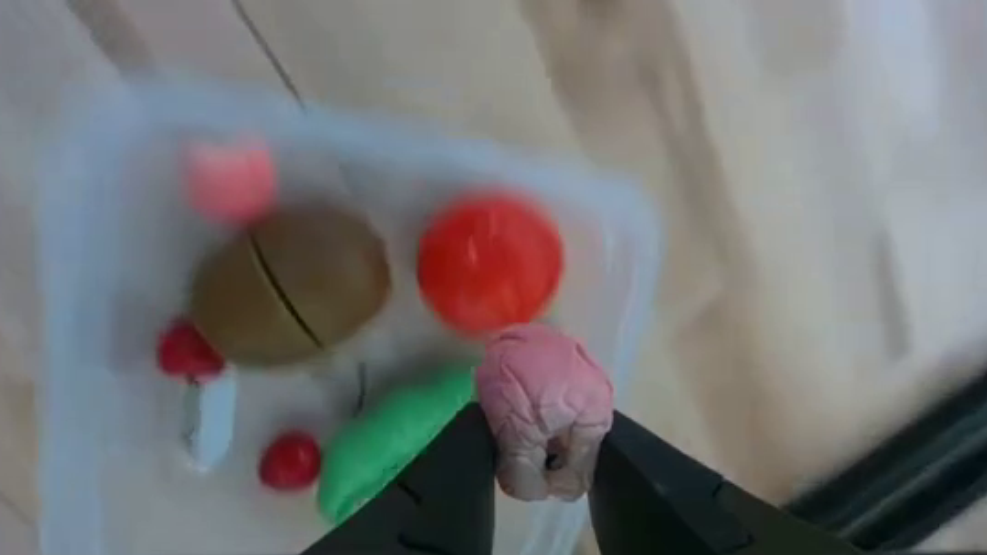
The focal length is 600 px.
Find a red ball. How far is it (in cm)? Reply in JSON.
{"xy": [489, 246], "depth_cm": 20.4}
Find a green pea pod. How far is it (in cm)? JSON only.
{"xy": [392, 431], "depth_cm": 22.1}
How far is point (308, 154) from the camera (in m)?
0.219
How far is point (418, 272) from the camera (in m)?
0.217
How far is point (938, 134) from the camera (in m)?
0.295
